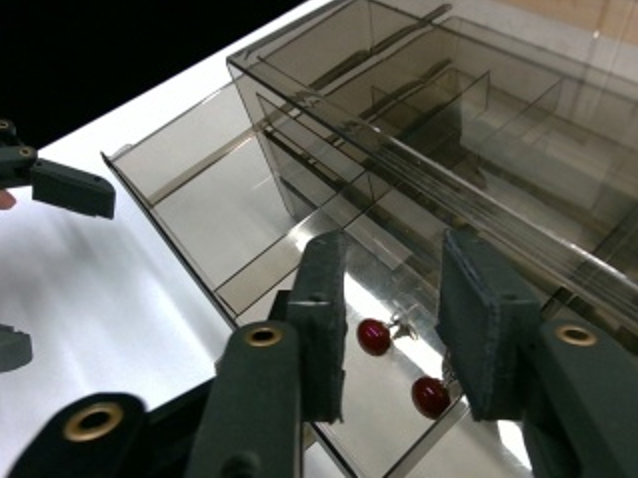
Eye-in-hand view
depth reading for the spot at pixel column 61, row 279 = 11.0 inches
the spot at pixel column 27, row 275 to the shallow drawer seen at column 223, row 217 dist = 5.0 inches
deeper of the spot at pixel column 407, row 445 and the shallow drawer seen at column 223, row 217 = the shallow drawer seen at column 223, row 217
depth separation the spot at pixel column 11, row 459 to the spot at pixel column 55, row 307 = 2.0 inches
